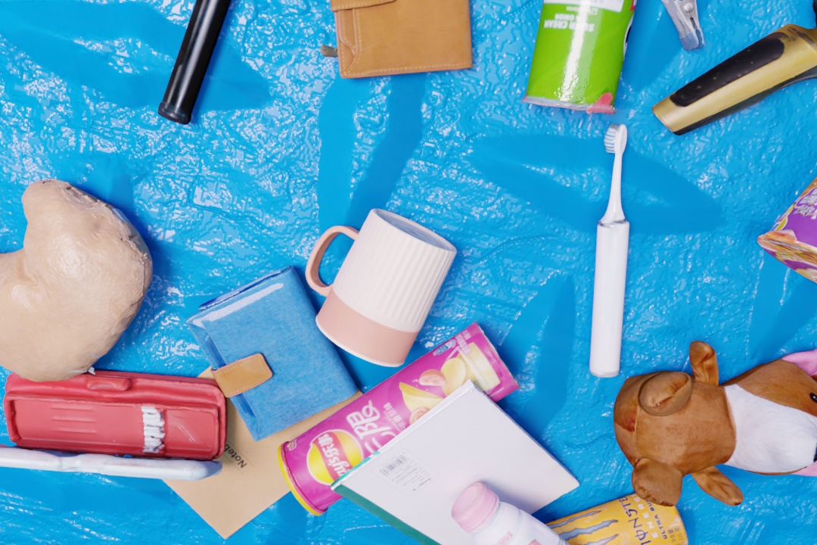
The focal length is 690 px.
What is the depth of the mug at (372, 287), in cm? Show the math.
Edges: (404, 216), (342, 349)
Physical size across the line of sight ≈ 12.2 cm
Size in pixels = √((404 - 342)² + (349 - 216)²) = 147 px
Distance from the camera = focal length × physical size / size in pixels = 690 × 12.2 / 147 = 57.3 cm
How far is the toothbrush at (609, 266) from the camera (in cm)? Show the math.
Edges: (619, 124), (604, 378)
Physical size across the line of sight ≈ 21.8 cm
Size in pixels = √((619 - 604)² + (378 - 124)²) = 254 px
Distance from the camera = focal length × physical size / size in pixels = 690 × 21.8 / 254 = 59.2 cm
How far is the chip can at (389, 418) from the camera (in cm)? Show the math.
Edges: (288, 487), (497, 354)
Physical size across the line of sight ≈ 21.7 cm
Size in pixels = √((497 - 288)² + (487 - 354)²) = 248 px
Distance from the camera = focal length × physical size / size in pixels = 690 × 21.7 / 248 = 60.4 cm
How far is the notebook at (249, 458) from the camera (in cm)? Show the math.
Edges: (165, 482), (359, 393)
Physical size across the line of sight ≈ 20.1 cm
Size in pixels = √((359 - 165)² + (482 - 393)²) = 213 px
Distance from the camera = focal length × physical size / size in pixels = 690 × 20.1 / 213 = 65.1 cm
